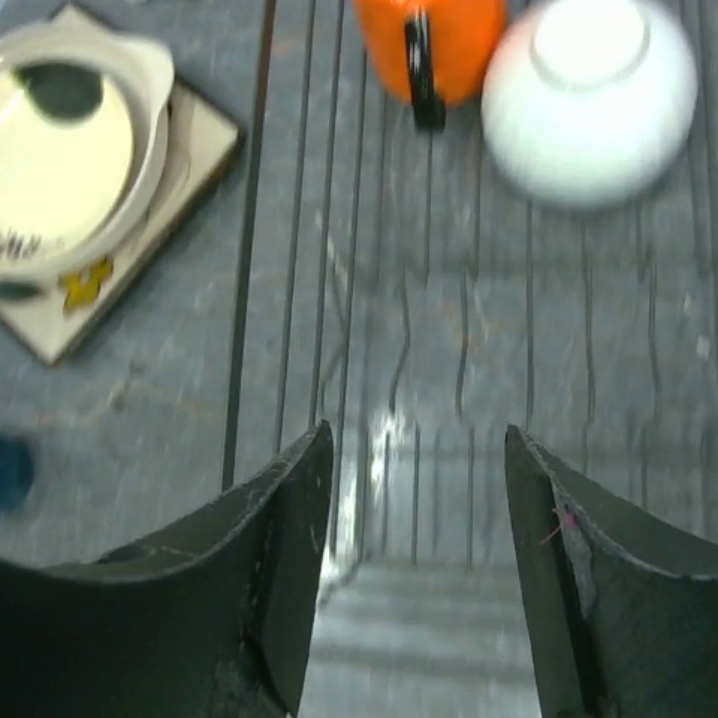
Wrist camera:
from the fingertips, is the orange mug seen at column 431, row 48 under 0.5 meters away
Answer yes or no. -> yes
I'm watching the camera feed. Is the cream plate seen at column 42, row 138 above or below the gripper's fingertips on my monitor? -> above
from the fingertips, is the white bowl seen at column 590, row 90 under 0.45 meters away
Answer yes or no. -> yes
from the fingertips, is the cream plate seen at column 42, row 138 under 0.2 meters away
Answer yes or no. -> no
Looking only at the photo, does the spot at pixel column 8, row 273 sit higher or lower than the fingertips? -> higher
